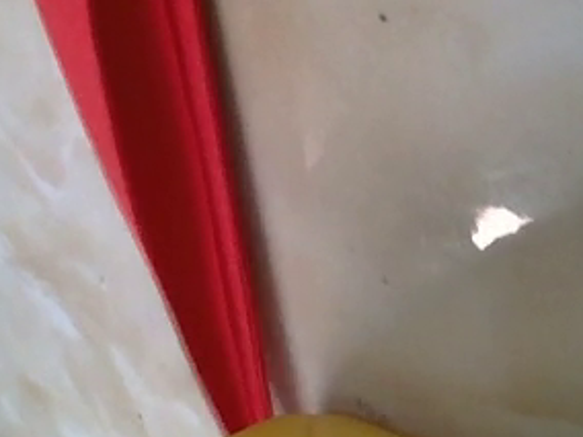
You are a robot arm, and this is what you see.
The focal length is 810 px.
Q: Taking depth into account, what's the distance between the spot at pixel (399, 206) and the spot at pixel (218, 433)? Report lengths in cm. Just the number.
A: 5
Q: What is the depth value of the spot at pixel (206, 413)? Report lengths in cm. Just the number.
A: 11
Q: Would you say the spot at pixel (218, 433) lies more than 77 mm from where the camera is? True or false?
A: true
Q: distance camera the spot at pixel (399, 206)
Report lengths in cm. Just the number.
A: 8
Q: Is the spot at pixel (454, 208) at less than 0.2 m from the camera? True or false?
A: true
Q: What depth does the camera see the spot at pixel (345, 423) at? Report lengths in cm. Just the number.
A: 9
